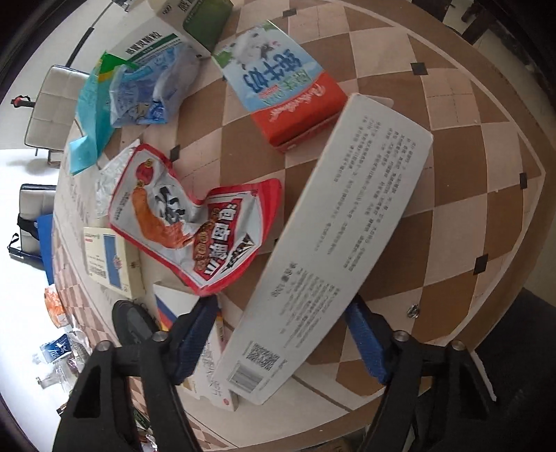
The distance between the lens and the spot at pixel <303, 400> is 16 centimeters.
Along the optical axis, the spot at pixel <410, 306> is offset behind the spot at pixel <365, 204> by 4 centimeters.
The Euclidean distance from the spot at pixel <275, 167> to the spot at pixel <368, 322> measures 11 centimeters.
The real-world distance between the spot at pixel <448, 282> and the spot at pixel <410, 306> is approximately 3 centimeters.
